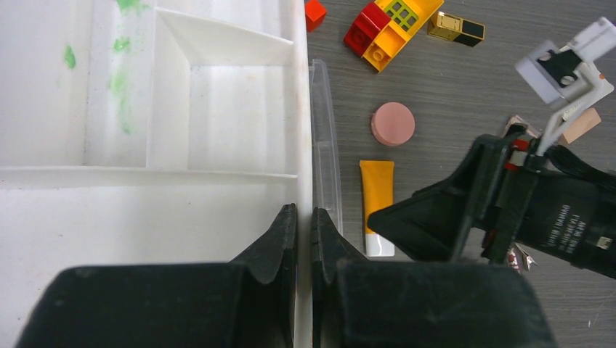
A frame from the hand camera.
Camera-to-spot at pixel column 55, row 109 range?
165 millimeters
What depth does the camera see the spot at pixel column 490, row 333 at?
30 millimeters
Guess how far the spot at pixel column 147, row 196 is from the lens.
167 millimeters
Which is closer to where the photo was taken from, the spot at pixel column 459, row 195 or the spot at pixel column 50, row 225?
the spot at pixel column 50, row 225
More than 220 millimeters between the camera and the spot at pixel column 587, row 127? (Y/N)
Y
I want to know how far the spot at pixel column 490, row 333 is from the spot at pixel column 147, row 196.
171 millimeters
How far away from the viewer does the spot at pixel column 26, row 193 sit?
163 millimeters
